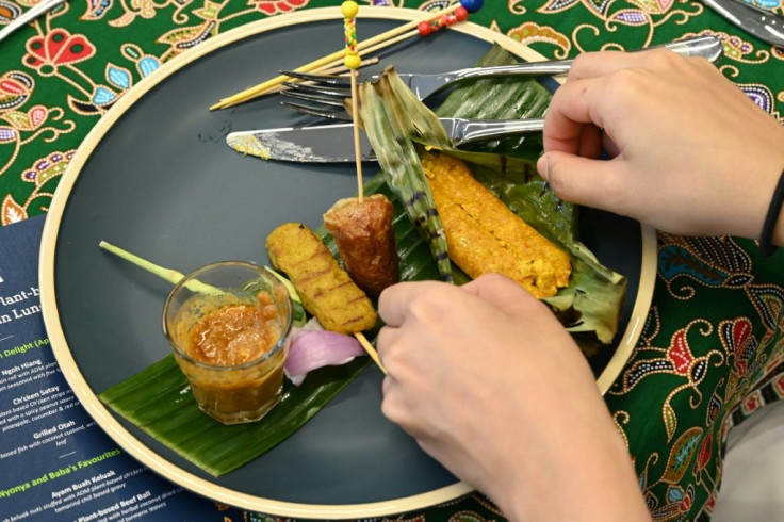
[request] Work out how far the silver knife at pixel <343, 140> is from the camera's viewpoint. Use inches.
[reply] 21.2 inches.
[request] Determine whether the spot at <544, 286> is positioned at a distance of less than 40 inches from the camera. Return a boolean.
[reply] True
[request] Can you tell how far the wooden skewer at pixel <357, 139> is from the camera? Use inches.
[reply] 19.2 inches.
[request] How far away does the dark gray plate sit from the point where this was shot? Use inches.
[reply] 20.7 inches.
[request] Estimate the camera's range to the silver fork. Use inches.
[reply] 21.7 inches.
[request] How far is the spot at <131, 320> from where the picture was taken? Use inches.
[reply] 19.5 inches.
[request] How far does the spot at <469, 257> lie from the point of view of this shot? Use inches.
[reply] 20.1 inches.
